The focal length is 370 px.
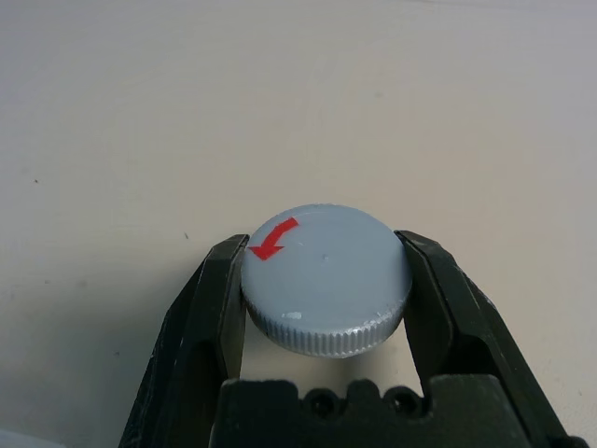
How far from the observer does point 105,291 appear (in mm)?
155

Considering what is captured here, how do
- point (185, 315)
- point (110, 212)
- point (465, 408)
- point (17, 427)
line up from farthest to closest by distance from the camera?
point (110, 212) > point (17, 427) > point (185, 315) > point (465, 408)

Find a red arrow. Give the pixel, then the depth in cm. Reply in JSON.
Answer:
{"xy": [271, 241], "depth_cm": 11.4}

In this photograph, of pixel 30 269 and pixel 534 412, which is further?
pixel 30 269

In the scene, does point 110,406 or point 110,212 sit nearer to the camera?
point 110,406

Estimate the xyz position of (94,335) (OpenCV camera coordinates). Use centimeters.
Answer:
(-7.6, 4.4, 14.2)

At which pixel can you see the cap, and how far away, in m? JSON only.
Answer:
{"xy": [326, 277], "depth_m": 0.105}

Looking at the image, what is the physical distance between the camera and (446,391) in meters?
0.061

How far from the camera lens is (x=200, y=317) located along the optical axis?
0.271ft

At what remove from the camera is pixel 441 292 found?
8.9 cm

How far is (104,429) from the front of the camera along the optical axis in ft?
0.401

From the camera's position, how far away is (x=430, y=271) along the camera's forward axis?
0.097 m

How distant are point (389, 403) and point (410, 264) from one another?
0.179 feet

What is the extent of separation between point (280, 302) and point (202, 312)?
0.075ft

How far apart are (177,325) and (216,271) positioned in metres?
0.019

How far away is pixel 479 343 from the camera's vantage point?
7.6 cm

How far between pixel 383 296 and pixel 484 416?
46mm

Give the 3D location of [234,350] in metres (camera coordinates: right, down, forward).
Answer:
(-0.014, 0.031, 0.091)

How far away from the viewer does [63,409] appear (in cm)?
12.6
